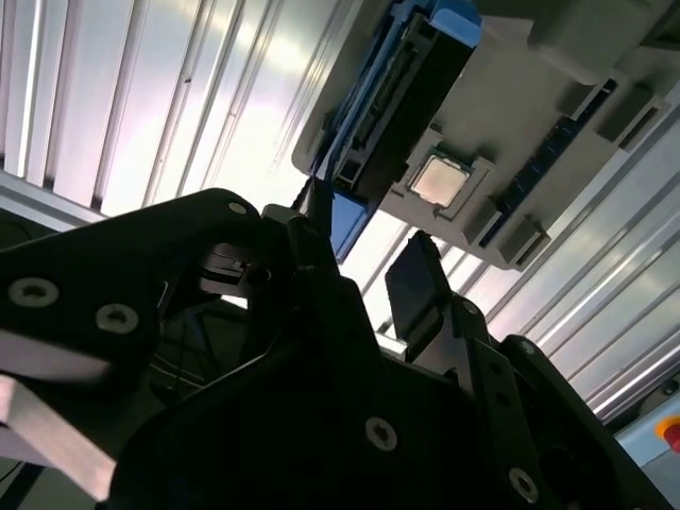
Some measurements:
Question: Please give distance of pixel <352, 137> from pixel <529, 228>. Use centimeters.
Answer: About 21.7 cm.

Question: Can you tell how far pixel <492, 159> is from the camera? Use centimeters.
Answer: It's 30.9 cm away.

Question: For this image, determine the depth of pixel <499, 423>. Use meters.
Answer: Pixel <499, 423> sits about 0.080 m away.

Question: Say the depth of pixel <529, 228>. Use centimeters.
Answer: I'd say 32.2 cm.

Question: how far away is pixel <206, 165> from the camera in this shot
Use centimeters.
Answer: Roughly 33.2 cm.

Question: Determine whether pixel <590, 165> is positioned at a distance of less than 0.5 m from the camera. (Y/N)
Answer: Y

